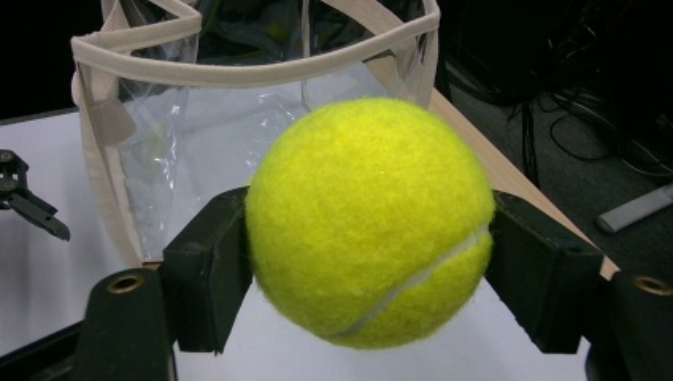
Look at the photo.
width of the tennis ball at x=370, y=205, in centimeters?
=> Something like 5.8cm.
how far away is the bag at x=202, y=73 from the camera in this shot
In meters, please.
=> Depth: 0.151m.
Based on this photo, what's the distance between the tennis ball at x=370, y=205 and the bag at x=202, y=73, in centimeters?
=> Looks like 11.7cm.
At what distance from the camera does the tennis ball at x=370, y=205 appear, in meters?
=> It's roughly 0.071m from the lens.
